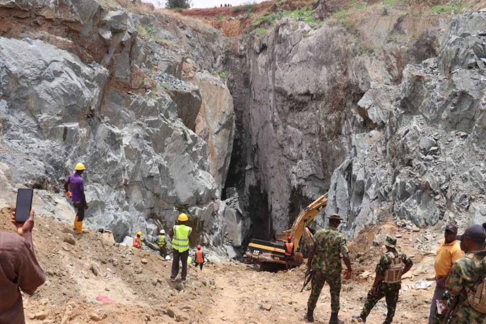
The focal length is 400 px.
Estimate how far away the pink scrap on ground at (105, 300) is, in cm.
598.8
